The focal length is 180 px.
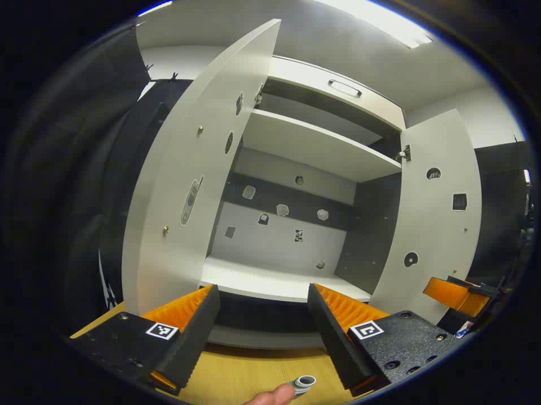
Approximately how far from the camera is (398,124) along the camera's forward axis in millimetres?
438

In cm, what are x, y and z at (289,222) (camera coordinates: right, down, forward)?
(6.8, 8.1, 63.6)

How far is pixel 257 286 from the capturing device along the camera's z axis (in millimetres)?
399

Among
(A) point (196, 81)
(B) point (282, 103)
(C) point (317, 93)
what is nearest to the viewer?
(A) point (196, 81)

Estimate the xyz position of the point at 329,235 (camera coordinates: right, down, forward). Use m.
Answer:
(0.228, 0.146, 0.659)

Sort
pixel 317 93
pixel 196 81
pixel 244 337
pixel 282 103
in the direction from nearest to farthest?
1. pixel 196 81
2. pixel 244 337
3. pixel 317 93
4. pixel 282 103

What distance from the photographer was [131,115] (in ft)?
2.046

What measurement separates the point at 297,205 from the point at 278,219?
0.294ft

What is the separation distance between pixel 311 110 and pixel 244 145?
0.284 metres

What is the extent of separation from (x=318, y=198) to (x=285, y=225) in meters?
0.170

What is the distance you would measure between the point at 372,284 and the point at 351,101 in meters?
0.639

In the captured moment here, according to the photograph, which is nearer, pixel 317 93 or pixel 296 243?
pixel 317 93

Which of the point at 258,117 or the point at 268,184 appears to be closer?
the point at 258,117

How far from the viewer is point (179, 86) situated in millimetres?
714

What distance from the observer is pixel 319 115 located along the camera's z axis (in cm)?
55.6

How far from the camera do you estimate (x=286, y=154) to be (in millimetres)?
618

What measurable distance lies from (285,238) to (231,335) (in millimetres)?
417

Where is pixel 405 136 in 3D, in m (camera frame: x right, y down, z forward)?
(0.437, -0.245, 0.422)

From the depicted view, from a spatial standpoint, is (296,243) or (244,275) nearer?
(244,275)

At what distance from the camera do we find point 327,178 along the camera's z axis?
66.5 cm

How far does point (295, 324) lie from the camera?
473 millimetres

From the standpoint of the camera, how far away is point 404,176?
0.422 m

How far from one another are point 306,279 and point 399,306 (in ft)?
1.040
